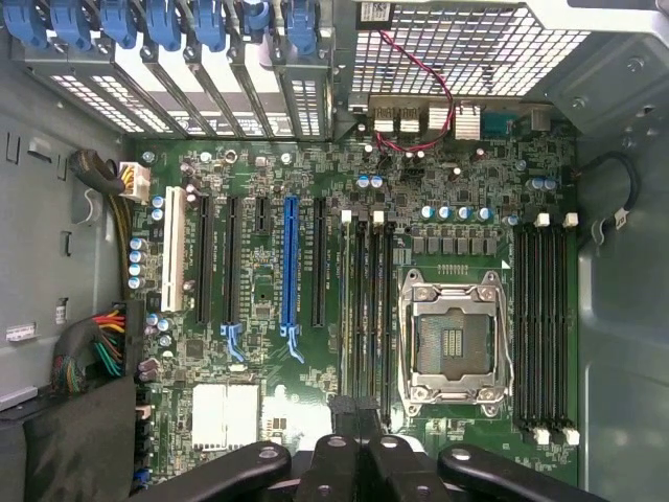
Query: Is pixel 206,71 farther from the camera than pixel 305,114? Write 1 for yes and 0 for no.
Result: 0
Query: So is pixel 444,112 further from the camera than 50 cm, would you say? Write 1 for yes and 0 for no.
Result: 0
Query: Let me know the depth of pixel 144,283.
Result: About 29.4 cm from the camera.
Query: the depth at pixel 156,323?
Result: Roughly 28.7 cm from the viewpoint.
